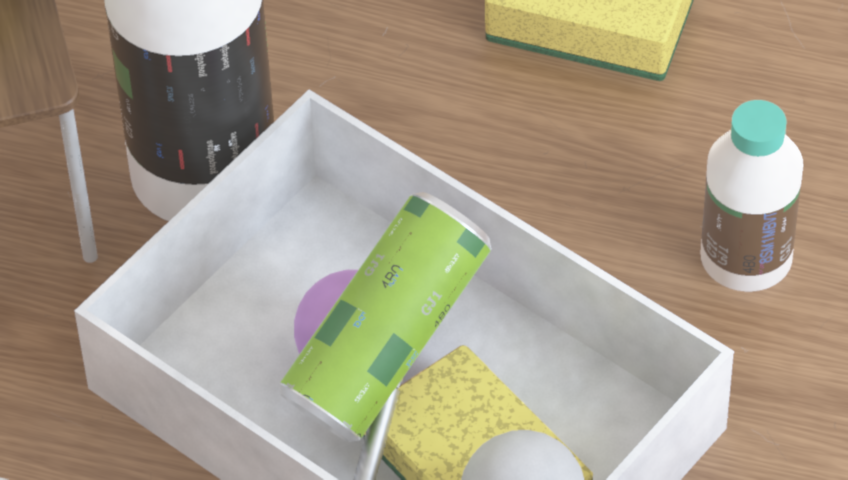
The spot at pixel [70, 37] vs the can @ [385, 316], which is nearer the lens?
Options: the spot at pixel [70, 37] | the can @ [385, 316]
the can @ [385, 316]
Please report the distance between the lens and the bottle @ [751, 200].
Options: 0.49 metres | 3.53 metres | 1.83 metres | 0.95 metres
1.83 metres
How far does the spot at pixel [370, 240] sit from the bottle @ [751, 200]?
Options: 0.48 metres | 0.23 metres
0.23 metres
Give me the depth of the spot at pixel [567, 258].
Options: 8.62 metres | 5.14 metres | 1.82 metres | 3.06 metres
1.82 metres
